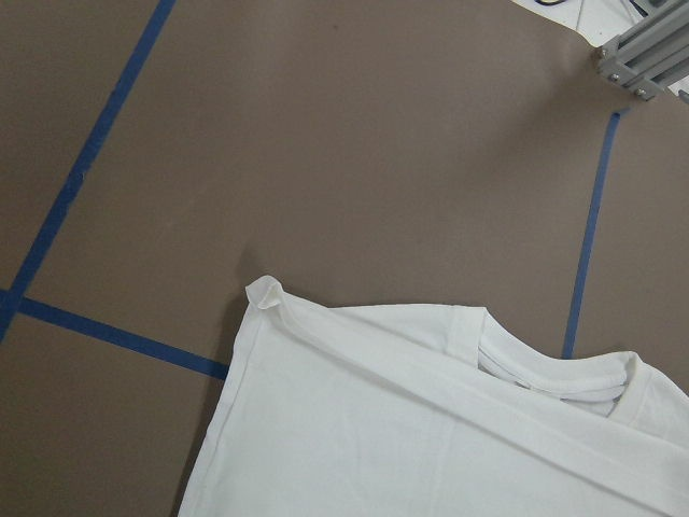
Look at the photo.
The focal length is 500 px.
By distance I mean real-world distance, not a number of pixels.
A straight line from the spot at (398, 94) to the spot at (584, 46) would be 21.2cm long.
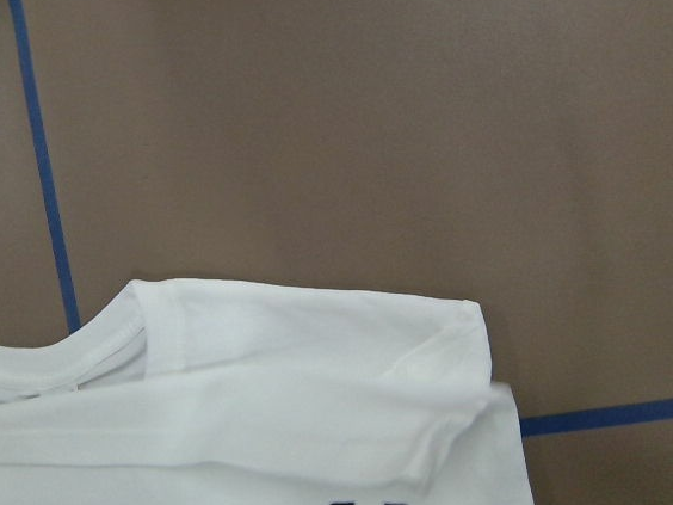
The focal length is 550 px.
A straight line from the spot at (254, 162) to the spot at (575, 368) would be 21.3cm long.
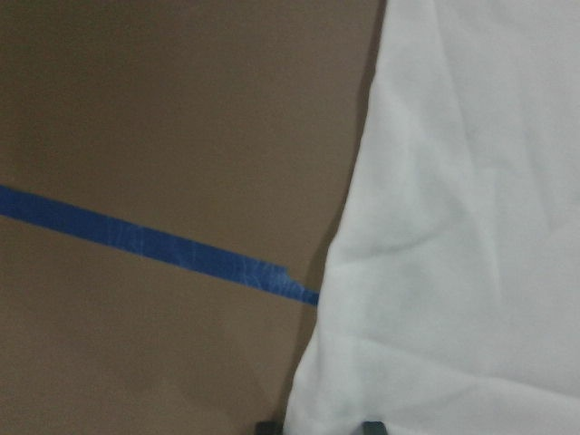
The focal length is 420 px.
A straight line from the spot at (178, 332) to the spot at (449, 120) would be 11.7cm long.
